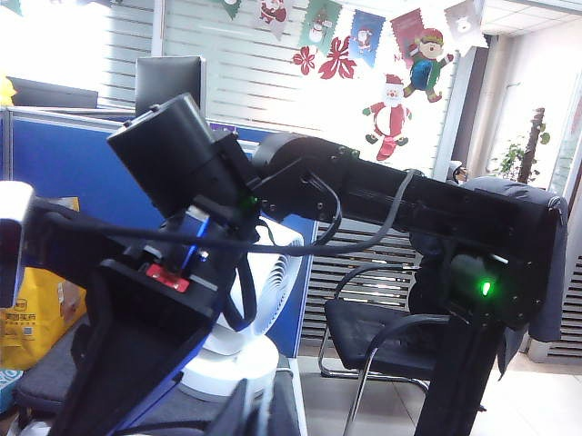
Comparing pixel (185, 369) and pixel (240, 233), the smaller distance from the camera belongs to pixel (240, 233).
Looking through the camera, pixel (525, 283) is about 367 mm away.
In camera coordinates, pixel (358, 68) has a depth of 1932 mm.
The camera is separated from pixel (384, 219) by 317 mm.
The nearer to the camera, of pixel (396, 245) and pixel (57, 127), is pixel (57, 127).
